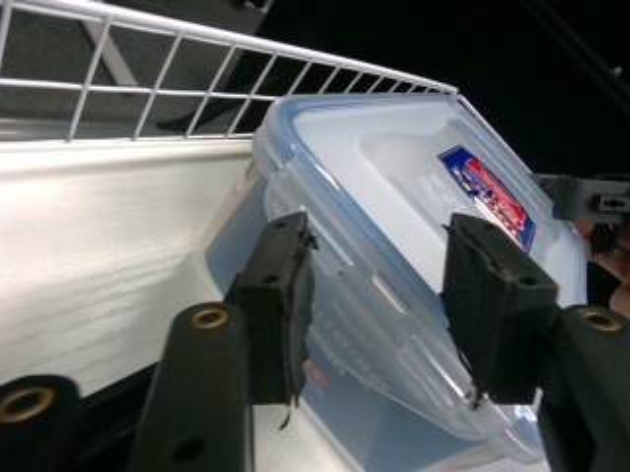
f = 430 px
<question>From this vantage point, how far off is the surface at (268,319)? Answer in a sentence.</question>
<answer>In camera coordinates, the surface at (268,319) has a depth of 7.9 cm.</answer>
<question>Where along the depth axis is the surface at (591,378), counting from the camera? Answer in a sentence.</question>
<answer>The depth of the surface at (591,378) is 5.3 cm.</answer>
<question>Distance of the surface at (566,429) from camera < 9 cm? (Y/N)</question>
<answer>Y</answer>
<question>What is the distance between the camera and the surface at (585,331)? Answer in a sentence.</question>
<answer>The scene depth at the surface at (585,331) is 6.1 cm.</answer>
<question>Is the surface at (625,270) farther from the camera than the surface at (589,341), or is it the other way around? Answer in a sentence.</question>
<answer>Of the surface at (625,270) and the surface at (589,341), the more remote from the camera is the surface at (625,270).</answer>
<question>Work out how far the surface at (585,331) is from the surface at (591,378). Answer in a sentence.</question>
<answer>The vector from the surface at (585,331) to the surface at (591,378) has a length of 1.1 cm.</answer>
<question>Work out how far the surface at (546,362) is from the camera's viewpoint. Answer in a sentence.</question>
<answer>The estimated depth of the surface at (546,362) from the camera is 6.9 cm.</answer>
